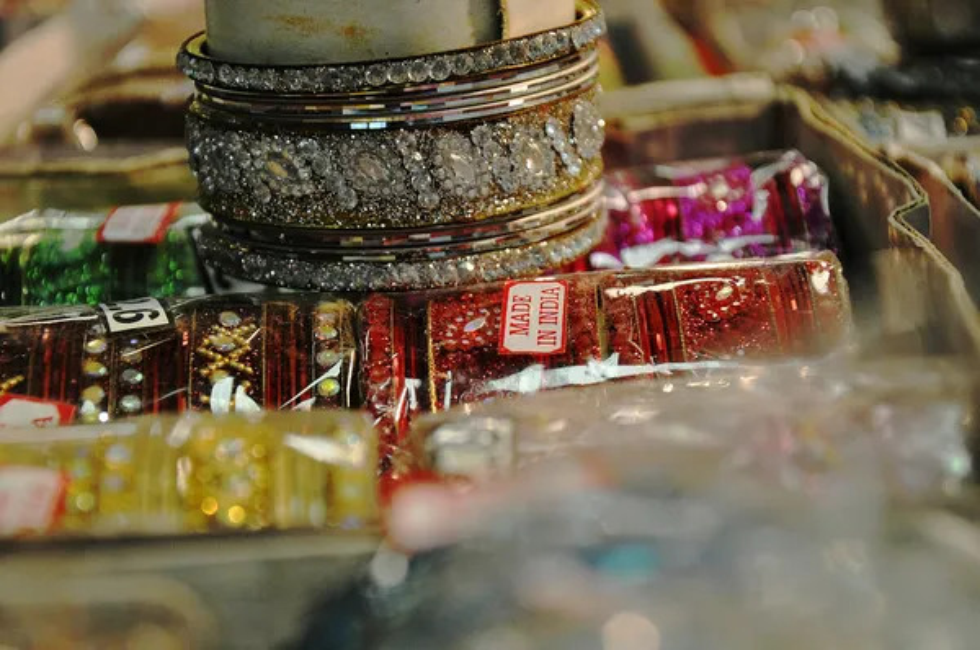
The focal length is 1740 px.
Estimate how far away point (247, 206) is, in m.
0.288
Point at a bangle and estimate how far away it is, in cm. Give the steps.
Location: (394, 169)
Endpoints: (198, 178), (600, 159)
Span in the image = √((600 - 198)² + (178 - 159)²) = 402 px
Physical span ≈ 6.5 cm
Depth = focal length × physical span / span in the image = 1740 × 6.5 / 402 = 28.1 cm
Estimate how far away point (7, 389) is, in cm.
26.7
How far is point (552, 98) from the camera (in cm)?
28.4
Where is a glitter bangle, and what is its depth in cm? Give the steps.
Location: (396, 270)
Endpoints: (216, 267), (601, 237)
Span in the image = √((601 - 216)² + (267 - 237)²) = 386 px
Physical span ≈ 6.4 cm
Depth = focal length × physical span / span in the image = 1740 × 6.4 / 386 = 28.8 cm
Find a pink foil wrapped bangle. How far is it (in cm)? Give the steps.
Location: (714, 213)
Endpoints: (610, 222), (825, 200)
Span in the image = √((825 - 610)² + (222 - 200)²) = 216 px
Physical span ≈ 4.3 cm
Depth = focal length × physical span / span in the image = 1740 × 4.3 / 216 = 34.6 cm
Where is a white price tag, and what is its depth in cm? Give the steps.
Location: (138, 224)
Endpoints: (97, 235), (178, 211)
Span in the image = √((178 - 97)² + (235 - 211)²) = 84 px
Physical span ≈ 1.7 cm
Depth = focal length × physical span / span in the image = 1740 × 1.7 / 84 = 35.2 cm
